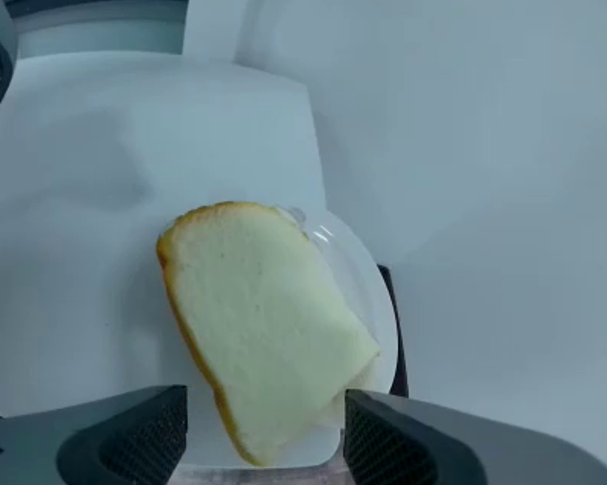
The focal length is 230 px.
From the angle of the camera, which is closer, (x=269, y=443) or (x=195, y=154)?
(x=269, y=443)

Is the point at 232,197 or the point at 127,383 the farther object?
the point at 232,197

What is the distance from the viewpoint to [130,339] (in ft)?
0.37

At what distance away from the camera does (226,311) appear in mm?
114

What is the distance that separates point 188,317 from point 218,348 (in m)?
0.02

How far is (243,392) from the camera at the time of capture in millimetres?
100

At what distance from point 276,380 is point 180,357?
0.07 meters

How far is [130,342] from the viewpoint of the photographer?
0.11m

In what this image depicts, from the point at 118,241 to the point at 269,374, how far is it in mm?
148

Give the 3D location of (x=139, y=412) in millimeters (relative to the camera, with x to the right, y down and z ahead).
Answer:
(-48, 50, 45)

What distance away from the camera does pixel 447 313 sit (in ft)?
2.60

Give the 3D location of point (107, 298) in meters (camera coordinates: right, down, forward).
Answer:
(-0.132, 0.034, 0.118)

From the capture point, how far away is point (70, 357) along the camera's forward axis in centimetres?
8.5

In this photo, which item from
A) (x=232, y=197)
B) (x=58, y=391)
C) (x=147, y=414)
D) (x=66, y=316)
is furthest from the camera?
(x=232, y=197)

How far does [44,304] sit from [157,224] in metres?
0.11

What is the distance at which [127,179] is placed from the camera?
175 millimetres

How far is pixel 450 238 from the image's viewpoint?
0.82 meters

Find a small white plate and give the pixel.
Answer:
(372, 278)
